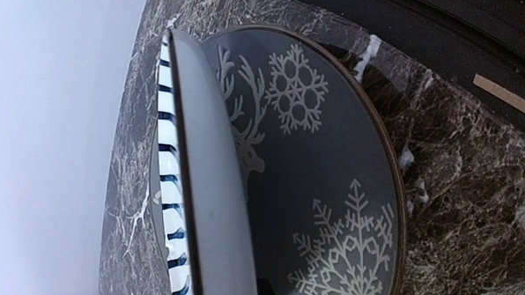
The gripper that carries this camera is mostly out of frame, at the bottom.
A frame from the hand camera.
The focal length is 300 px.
The gap between the jaw tips and the grey snowflake plate at column 331, row 189 is about 5.9 centimetres.
